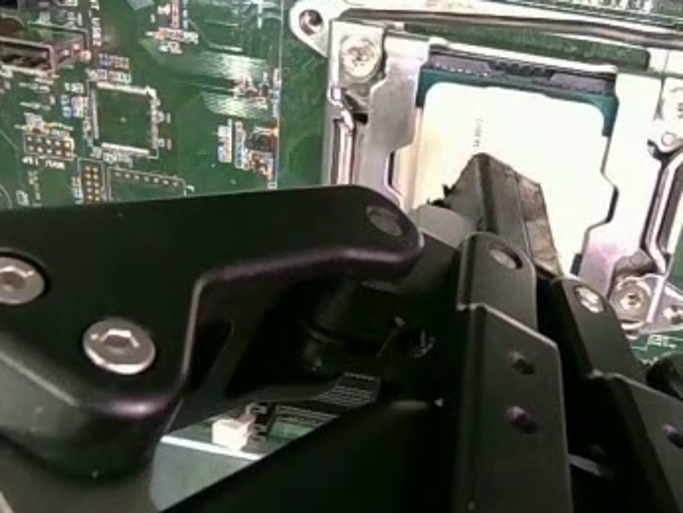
From the lens, the surface at [424, 331] is about 12 cm away.
From the lens, the surface at [254, 337] is about 11 cm away.
From the lens, the surface at [99, 452] is about 7 cm away.
From the lens, the surface at [34, 494] is about 7 cm away.
From the lens, the surface at [292, 210] is about 11 cm away.
